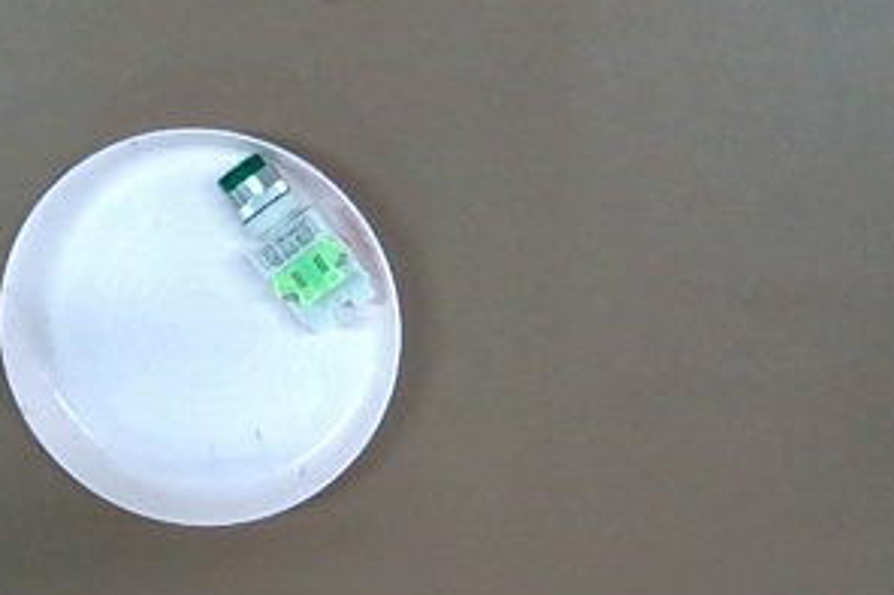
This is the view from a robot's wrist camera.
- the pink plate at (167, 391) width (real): 0.187 meters
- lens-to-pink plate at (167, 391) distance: 0.560 meters
